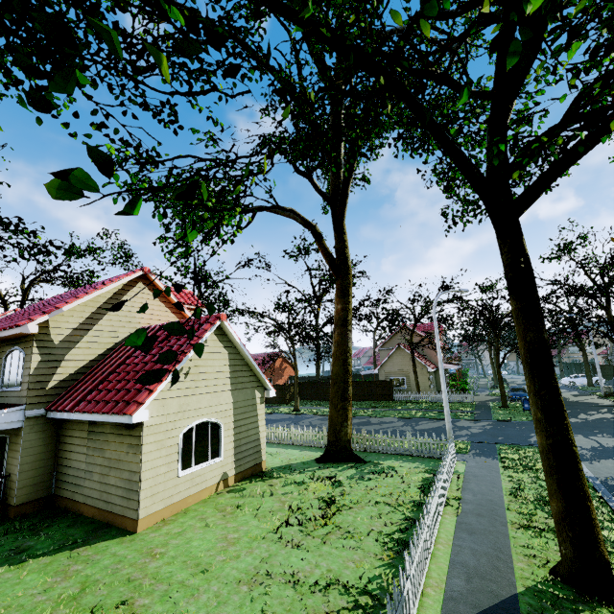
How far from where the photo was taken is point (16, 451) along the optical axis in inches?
418

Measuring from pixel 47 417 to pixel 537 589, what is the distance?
15058mm

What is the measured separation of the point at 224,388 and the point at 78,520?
589 cm

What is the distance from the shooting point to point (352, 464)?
44.9 ft

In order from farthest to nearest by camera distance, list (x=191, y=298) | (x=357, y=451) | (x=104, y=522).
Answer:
(x=191, y=298) > (x=357, y=451) > (x=104, y=522)

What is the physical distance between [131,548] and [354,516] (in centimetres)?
603

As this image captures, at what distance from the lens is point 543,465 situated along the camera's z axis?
6828 mm

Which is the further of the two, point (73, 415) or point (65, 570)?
point (73, 415)

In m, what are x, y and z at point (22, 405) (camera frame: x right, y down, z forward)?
(-9.94, 3.44, 10.73)

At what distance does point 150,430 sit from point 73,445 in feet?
13.1

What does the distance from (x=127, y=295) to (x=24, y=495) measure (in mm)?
8126

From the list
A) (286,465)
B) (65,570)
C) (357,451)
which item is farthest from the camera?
(357,451)

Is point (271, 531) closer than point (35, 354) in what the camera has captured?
Yes

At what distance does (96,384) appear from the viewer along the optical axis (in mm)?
11195

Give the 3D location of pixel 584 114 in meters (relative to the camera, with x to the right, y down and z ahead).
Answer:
(3.92, -2.71, 4.33)

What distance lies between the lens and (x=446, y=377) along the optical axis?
145 ft

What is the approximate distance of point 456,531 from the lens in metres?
8.15

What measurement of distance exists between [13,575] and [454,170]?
895 inches

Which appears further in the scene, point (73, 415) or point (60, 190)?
point (73, 415)

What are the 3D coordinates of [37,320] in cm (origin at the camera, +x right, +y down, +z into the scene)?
(-979, 51, 1117)

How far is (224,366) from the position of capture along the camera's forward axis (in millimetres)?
12469

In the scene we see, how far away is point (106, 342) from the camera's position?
44.0 ft

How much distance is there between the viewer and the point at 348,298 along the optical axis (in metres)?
15.8
